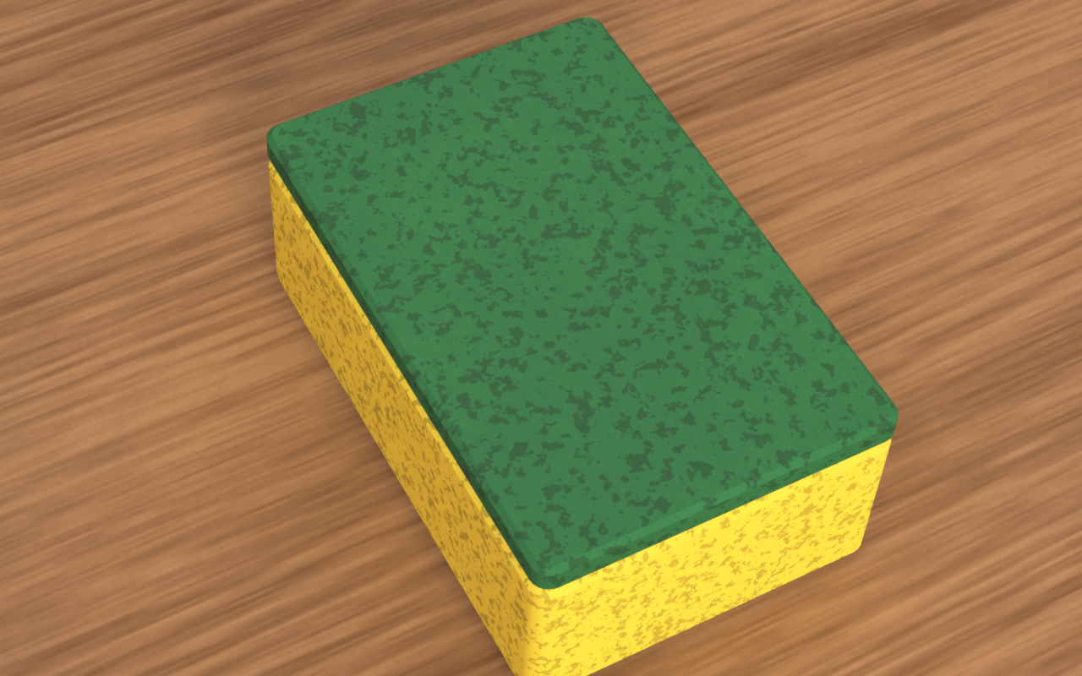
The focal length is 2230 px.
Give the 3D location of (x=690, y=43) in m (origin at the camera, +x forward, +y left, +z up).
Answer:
(0.459, -0.031, 0.061)

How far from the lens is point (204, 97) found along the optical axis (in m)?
0.44

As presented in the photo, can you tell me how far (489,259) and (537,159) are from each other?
0.02 meters

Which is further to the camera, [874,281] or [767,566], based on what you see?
[874,281]

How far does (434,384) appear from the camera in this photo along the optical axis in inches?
13.92

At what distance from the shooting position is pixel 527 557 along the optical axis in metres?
0.34

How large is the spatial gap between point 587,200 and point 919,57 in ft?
0.37

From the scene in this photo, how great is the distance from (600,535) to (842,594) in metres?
0.06

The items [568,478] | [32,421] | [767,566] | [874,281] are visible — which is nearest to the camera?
[568,478]

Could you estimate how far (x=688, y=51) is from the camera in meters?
0.46

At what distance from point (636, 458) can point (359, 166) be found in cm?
7.5

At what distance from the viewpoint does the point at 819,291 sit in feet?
1.38

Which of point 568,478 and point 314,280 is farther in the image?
point 314,280

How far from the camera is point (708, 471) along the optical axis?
346mm

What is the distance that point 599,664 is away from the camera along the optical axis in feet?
1.20

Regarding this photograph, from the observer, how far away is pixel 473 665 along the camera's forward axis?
36.9 centimetres

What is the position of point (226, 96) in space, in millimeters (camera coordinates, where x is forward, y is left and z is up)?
(444, 63, 48)

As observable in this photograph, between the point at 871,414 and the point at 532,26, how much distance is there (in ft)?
0.47

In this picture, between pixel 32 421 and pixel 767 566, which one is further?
pixel 32 421

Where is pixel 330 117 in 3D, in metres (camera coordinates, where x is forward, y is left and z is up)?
(0.387, 0.036, 0.038)

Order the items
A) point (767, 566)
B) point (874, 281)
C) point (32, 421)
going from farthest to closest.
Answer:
point (874, 281)
point (32, 421)
point (767, 566)

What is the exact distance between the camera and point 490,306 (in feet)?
1.19
